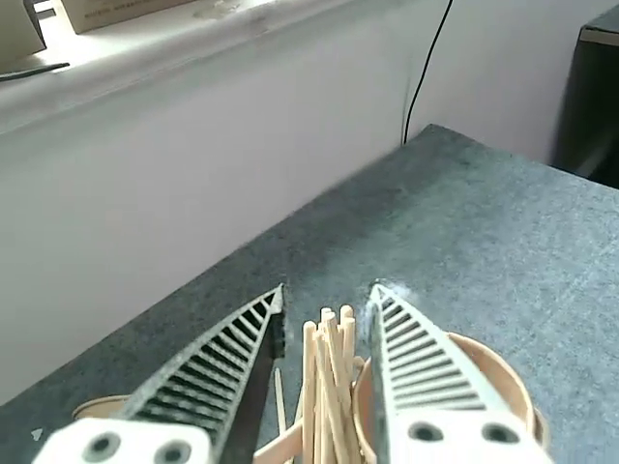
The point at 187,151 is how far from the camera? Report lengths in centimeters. 43.6
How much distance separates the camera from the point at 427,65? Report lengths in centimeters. 64.3
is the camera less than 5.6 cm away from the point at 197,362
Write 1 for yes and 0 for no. 0
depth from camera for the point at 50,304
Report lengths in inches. 16.1
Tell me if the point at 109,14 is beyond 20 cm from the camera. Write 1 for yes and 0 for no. 1
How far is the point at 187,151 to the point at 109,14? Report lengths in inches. 5.2
